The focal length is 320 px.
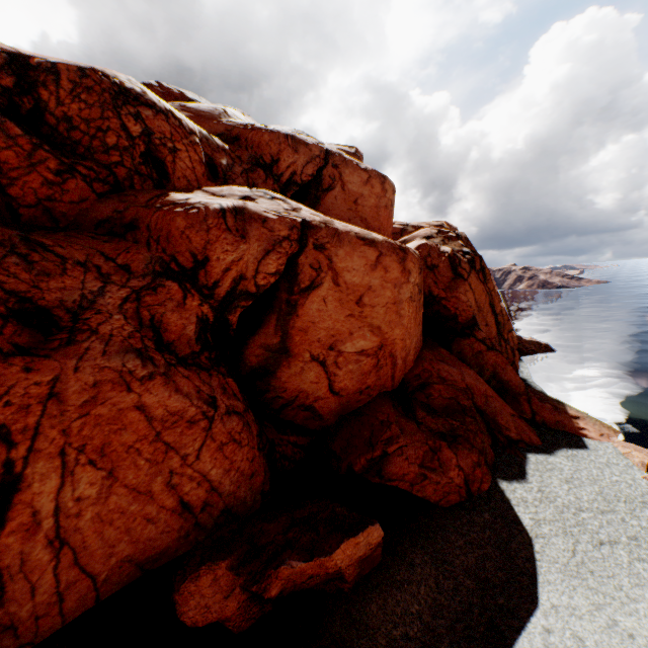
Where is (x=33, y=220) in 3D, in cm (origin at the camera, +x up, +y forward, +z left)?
(440, 1374, 1230)

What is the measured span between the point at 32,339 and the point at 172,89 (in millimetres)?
29901

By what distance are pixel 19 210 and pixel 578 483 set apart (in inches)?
1090

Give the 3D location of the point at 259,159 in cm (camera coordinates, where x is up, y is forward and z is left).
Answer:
(1297, 2555, 507)

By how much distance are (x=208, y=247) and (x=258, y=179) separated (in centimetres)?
1419

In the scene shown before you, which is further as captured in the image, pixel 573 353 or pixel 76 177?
pixel 573 353

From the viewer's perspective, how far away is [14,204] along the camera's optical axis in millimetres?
13406

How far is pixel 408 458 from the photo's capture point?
14.2m

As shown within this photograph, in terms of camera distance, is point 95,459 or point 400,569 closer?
point 95,459

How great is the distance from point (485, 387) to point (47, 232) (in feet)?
74.3

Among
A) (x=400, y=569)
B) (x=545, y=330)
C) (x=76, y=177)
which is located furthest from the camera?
(x=545, y=330)

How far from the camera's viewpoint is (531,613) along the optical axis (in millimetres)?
9836

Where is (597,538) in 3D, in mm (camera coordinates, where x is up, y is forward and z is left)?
(-8220, 12438, -10514)

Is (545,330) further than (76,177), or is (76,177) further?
(545,330)

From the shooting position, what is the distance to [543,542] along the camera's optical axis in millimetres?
12102

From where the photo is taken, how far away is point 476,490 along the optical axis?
13945 millimetres

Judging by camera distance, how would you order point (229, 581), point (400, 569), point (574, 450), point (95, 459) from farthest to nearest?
point (574, 450), point (400, 569), point (95, 459), point (229, 581)

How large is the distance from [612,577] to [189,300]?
1825 centimetres

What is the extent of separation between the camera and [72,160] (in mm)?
14430

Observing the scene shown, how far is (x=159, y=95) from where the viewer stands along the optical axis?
95.2 feet

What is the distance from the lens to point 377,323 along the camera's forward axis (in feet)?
59.0

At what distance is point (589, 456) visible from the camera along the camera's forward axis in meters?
18.1

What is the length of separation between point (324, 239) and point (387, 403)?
31.1 feet
